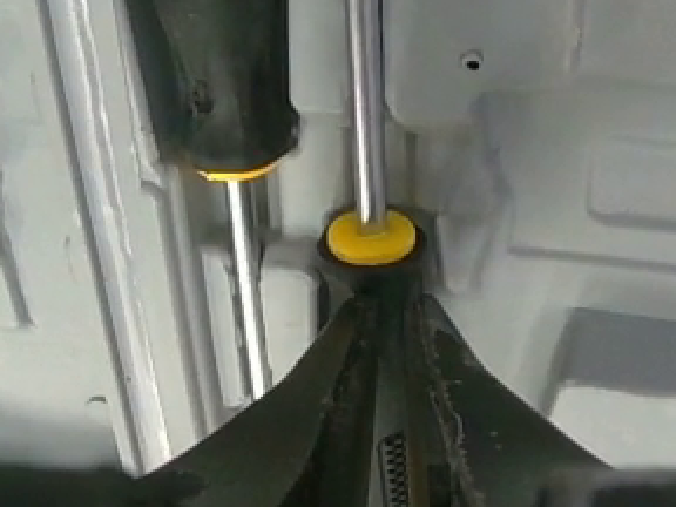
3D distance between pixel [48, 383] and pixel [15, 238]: 4 centimetres.
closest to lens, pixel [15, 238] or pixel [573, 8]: Pixel [573, 8].
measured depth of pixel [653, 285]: 15 centimetres.
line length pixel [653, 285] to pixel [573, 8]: 5 centimetres.
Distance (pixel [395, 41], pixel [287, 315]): 6 centimetres.
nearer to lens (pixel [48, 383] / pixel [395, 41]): Pixel [395, 41].
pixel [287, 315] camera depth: 16 centimetres.
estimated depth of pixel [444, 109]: 14 centimetres.
